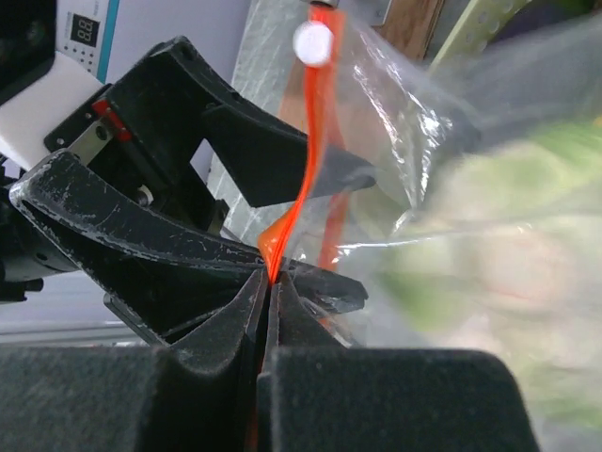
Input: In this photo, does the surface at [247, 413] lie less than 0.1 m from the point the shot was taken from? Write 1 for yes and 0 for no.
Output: 1
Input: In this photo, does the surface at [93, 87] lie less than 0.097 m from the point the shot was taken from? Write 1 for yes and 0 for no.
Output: 0
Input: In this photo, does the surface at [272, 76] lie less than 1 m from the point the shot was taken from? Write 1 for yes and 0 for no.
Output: 1
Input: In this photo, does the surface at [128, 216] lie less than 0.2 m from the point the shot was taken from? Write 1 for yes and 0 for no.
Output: 1
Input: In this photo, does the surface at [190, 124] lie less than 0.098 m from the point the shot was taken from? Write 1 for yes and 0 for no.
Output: 0
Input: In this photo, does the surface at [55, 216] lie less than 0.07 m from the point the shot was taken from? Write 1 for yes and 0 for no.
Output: 0
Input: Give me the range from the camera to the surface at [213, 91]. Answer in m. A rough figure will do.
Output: It's 0.20 m away.
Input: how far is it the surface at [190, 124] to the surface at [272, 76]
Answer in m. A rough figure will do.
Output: That's roughly 0.48 m.
